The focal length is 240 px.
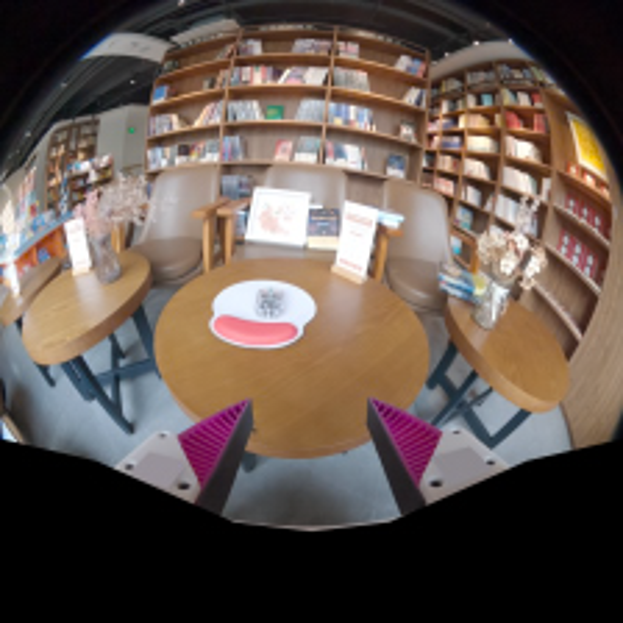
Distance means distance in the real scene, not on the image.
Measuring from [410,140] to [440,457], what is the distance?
2427 millimetres

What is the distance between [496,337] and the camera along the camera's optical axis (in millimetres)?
554

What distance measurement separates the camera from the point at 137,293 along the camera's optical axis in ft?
1.764

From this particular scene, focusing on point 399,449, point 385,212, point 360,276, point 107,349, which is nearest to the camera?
point 399,449

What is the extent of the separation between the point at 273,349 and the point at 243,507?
1.955 ft

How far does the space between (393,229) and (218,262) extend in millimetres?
926

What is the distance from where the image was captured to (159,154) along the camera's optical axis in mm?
1647

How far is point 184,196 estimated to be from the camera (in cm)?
112.9

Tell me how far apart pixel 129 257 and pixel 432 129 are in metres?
4.538

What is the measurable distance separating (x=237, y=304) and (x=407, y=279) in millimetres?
763

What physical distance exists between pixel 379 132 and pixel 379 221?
167.4 cm

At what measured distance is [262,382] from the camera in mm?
379

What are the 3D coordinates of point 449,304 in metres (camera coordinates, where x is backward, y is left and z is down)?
(-0.670, -0.425, -0.019)

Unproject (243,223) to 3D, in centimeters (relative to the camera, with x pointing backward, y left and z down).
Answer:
(-209.3, 63.3, -80.2)

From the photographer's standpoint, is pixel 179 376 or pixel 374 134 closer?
pixel 179 376

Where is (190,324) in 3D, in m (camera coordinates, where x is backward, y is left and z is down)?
(-0.467, 0.255, 0.028)

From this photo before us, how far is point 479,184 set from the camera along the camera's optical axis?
2282 mm

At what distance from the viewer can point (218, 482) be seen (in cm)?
7.7

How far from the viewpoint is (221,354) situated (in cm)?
41.4

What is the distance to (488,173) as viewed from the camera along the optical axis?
192.9 centimetres

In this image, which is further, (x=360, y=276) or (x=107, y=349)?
(x=107, y=349)

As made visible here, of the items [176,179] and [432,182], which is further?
[432,182]

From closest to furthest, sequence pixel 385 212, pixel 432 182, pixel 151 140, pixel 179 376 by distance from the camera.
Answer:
pixel 179 376 → pixel 385 212 → pixel 151 140 → pixel 432 182
